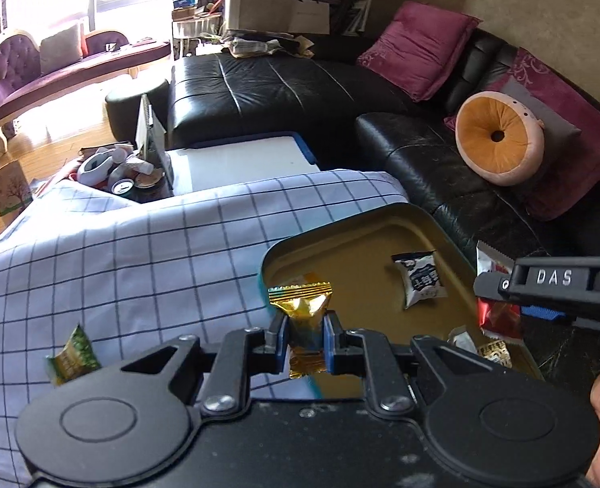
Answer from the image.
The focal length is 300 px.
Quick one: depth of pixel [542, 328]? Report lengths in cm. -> Around 55.5 cm.
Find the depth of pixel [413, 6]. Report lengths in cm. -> Around 127.5 cm.
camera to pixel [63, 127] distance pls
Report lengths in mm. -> Around 1699 mm.
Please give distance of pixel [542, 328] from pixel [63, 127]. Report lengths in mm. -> Around 2976 mm.
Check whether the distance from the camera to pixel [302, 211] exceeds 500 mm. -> No.
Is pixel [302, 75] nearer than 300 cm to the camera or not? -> Yes.
